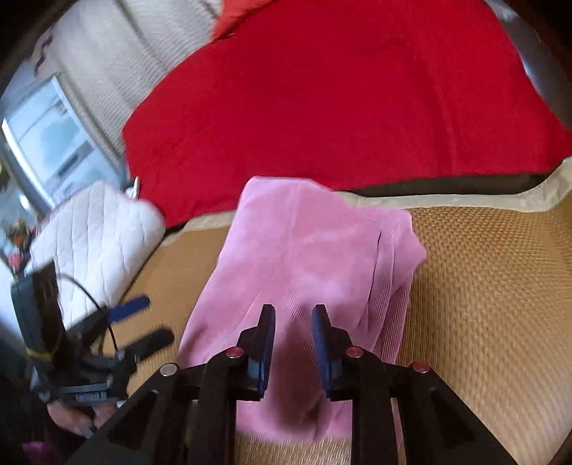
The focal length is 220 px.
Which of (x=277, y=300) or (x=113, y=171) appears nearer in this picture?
(x=277, y=300)

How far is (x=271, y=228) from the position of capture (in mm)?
200

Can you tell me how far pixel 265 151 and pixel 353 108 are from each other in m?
0.187

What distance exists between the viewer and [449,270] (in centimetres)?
18.5

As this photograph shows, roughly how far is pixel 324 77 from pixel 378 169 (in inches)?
7.71

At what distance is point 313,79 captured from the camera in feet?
0.997

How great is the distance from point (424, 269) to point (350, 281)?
0.104m

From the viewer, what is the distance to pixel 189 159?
0.496 meters

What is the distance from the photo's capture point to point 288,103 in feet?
1.135

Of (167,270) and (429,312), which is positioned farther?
(167,270)

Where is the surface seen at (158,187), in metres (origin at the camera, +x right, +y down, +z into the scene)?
(-0.412, -0.198, 0.585)

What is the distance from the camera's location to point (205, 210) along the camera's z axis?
1.616ft

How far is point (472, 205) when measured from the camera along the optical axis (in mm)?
226

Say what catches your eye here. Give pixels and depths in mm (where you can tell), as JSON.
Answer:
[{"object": "white quilted cushion", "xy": [97, 243]}, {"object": "pink garment", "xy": [307, 250], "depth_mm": 178}]

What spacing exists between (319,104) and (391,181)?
7.16 inches

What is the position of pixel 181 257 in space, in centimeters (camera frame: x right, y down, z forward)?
(-21.8, 1.4, 40.4)

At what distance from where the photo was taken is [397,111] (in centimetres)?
25.6

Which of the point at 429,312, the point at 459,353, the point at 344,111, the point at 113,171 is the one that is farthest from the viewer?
the point at 113,171
